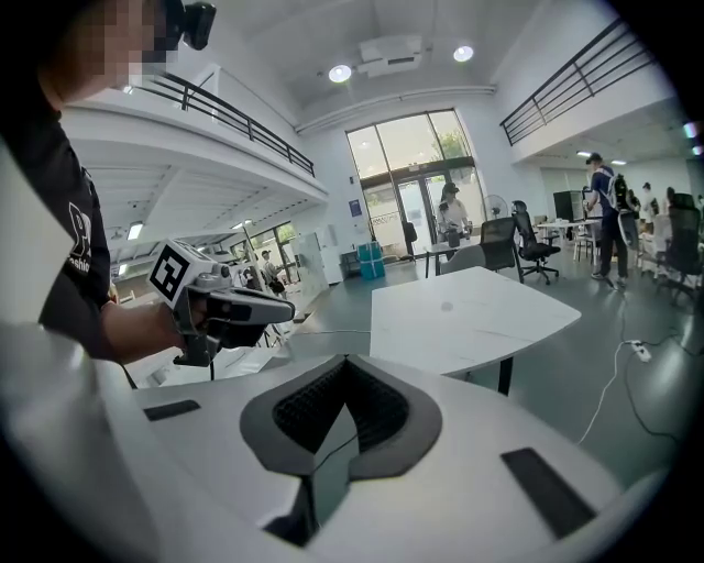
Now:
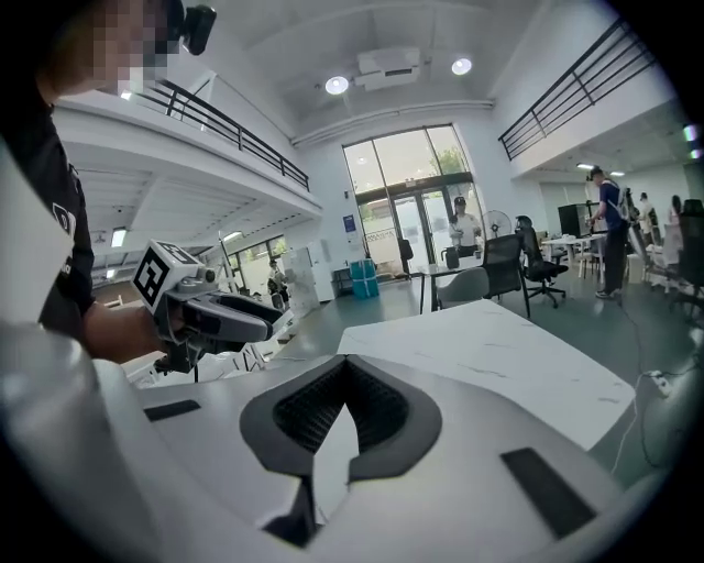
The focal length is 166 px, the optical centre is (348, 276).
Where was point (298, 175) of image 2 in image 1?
[304, 162]
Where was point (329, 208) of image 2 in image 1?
[335, 193]
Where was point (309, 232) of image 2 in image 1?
[316, 217]
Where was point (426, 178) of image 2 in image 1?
[428, 163]
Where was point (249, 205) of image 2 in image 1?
[259, 193]
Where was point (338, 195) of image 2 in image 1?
[343, 180]
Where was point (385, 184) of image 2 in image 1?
[389, 168]
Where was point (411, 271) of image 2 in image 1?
[416, 252]
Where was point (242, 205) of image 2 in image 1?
[253, 193]
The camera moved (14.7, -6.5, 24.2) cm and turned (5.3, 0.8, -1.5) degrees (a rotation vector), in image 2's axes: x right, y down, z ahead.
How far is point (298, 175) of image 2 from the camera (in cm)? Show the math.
Same point in image 1: (304, 162)
Lens distortion: too large to triangulate
Depth ≈ 412.7 cm
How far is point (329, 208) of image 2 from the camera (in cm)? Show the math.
Same point in image 1: (335, 193)
Lens distortion: small
Corrected for the turn = (335, 193) rotated by (-5.3, -0.8, 1.5) degrees = (335, 211)
Disparity in x = 335 − 329 = 6 px, too small to triangulate
Depth ≈ 470.0 cm
